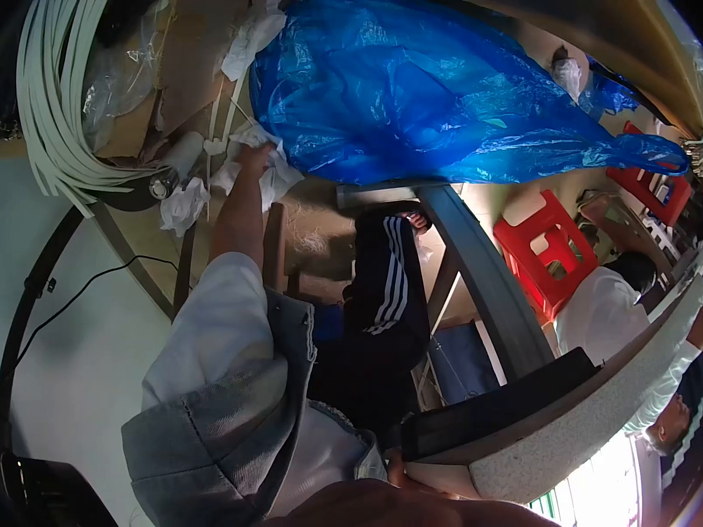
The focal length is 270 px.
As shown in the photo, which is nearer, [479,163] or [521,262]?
[479,163]

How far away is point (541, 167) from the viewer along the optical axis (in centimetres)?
53.4

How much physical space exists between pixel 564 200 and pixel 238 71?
4.521 feet

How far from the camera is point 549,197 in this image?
892 mm

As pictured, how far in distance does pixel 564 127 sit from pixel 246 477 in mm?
714

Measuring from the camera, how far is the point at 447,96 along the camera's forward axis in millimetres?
429

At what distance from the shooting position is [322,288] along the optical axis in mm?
1069

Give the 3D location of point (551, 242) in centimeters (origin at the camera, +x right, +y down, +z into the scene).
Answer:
(100.9, -10.7, 108.7)

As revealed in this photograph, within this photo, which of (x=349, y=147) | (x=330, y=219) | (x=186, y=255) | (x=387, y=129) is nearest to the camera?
(x=387, y=129)

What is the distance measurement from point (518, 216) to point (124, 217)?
1516 mm

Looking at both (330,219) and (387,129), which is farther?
(330,219)

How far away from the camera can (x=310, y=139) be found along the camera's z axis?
563mm

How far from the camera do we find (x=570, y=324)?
28.02 inches

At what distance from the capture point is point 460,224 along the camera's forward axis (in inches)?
25.50

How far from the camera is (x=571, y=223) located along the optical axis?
84.8 cm

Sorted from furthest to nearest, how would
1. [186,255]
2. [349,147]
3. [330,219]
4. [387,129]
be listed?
[330,219] > [186,255] > [349,147] > [387,129]

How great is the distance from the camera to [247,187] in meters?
0.44

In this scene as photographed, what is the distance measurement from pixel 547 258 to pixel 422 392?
90.0cm

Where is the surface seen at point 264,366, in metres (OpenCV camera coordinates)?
(-0.064, 0.076, 0.181)

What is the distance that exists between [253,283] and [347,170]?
44.0 cm

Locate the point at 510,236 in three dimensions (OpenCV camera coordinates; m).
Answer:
(0.655, -0.113, 0.967)

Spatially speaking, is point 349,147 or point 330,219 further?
point 330,219

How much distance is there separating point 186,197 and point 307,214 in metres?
0.37
